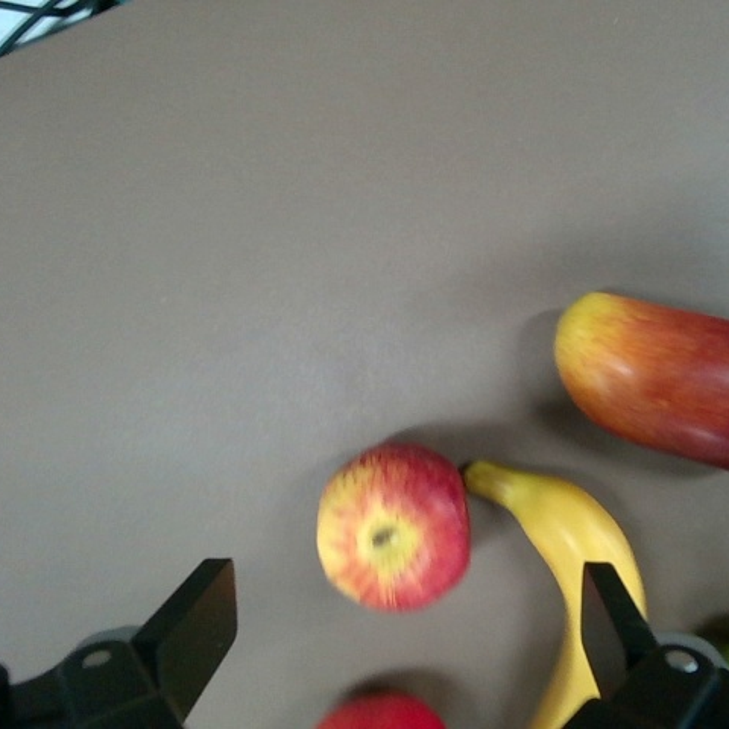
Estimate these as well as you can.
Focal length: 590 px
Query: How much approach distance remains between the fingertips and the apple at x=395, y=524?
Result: Approximately 7.8 centimetres
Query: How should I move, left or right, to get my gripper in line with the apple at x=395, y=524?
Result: Left
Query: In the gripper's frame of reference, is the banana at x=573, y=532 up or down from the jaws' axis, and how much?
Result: Down: 2.0 centimetres
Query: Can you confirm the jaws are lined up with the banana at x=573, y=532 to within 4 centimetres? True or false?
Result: False
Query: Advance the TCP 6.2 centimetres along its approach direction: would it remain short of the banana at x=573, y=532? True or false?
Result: True
